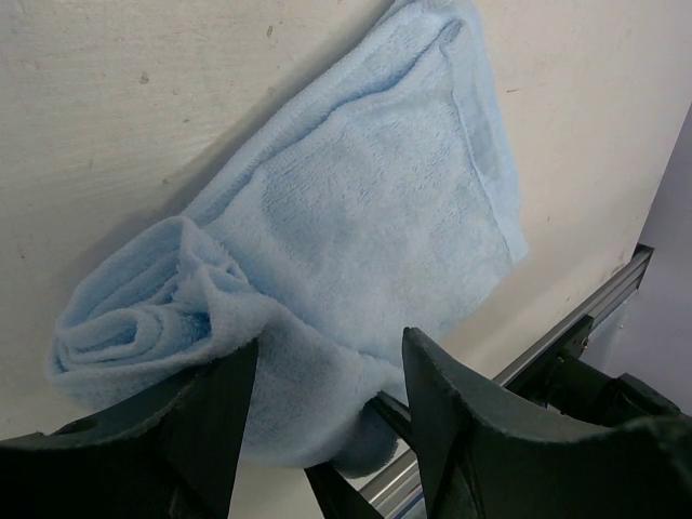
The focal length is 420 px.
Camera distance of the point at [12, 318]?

121 mm.

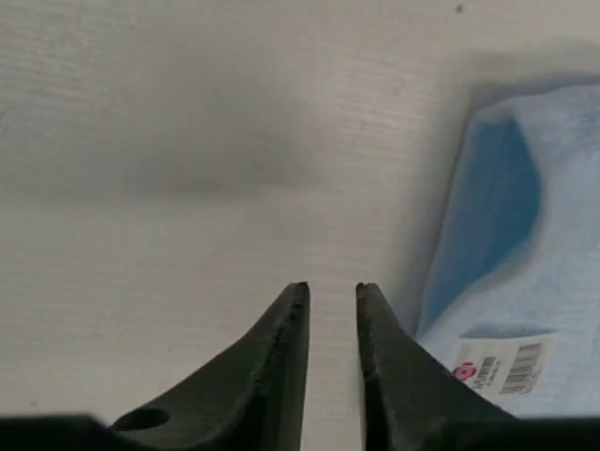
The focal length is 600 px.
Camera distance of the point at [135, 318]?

194 mm.

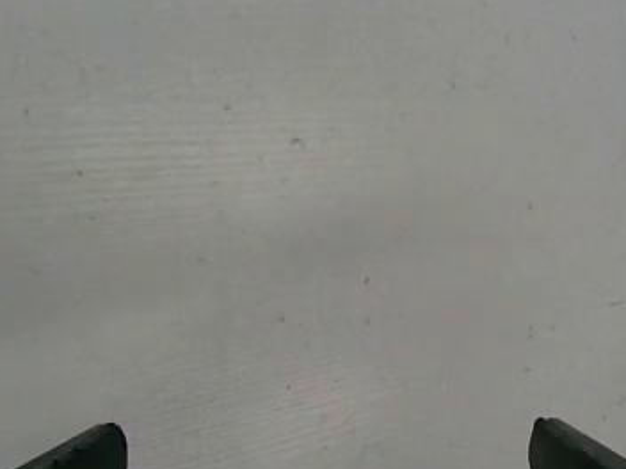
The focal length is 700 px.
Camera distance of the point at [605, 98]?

375 mm.

